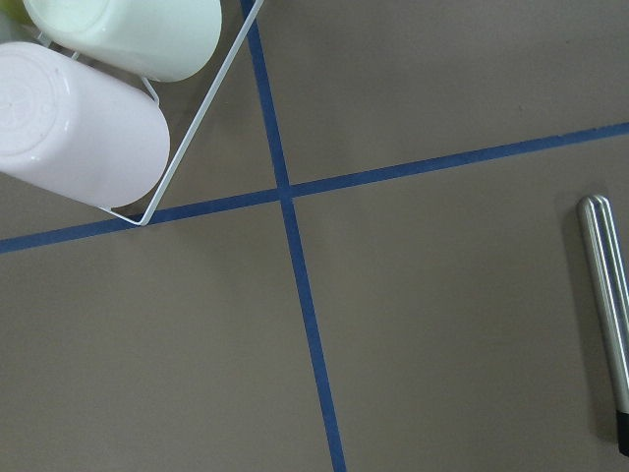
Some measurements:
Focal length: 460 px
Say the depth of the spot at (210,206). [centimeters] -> ~35.8 centimeters
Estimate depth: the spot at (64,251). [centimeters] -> ~34.8 centimeters
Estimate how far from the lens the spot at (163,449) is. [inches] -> ~13.7 inches
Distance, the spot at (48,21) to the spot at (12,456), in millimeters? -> ~314 millimeters
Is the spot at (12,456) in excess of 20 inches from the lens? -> Nope
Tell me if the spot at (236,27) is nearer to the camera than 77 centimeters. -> Yep
